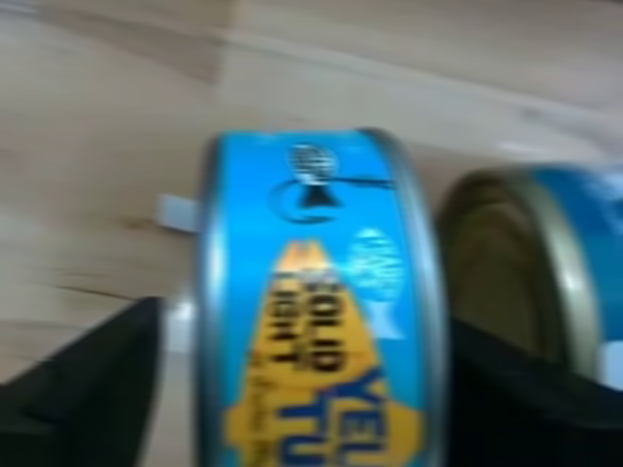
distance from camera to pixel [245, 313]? Approx. 0.068 metres
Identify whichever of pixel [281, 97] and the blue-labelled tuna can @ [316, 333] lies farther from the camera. Pixel [281, 97]
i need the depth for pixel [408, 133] Approx. 0.155 metres
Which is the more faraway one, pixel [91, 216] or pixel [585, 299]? Pixel [91, 216]
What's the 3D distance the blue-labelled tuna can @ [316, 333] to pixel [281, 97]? Approx. 0.095 metres
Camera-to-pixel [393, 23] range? Approx. 0.150 metres
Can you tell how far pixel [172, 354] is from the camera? Approx. 0.152 metres
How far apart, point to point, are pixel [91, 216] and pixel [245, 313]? Approx. 0.095 metres
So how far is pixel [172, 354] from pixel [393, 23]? Approx. 0.119 metres
